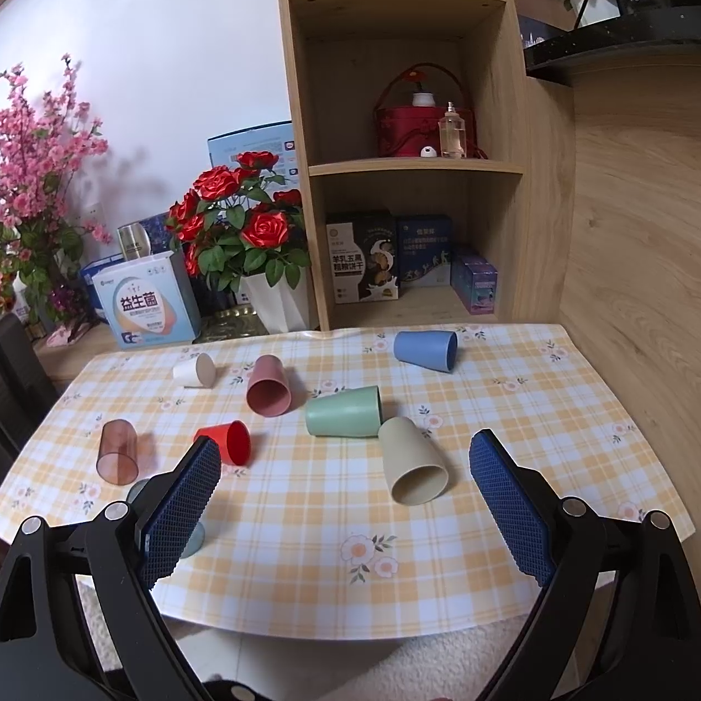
1. The arm sets a ruler down so it separates the red cup seen at (x=232, y=437) from the beige cup seen at (x=422, y=485). Which side of the ruler is the red cup seen at (x=232, y=437) on in the image, left or right?
Left
2. If this photo were flipped left-to-right, would the beige cup seen at (x=422, y=485) be to the right or left of the red cup seen at (x=232, y=437)?
Left
3. If you cut the photo in half but wanted to keep the part of the blue-white box seen at (x=146, y=295), which half would you throw away, left or right?
Right
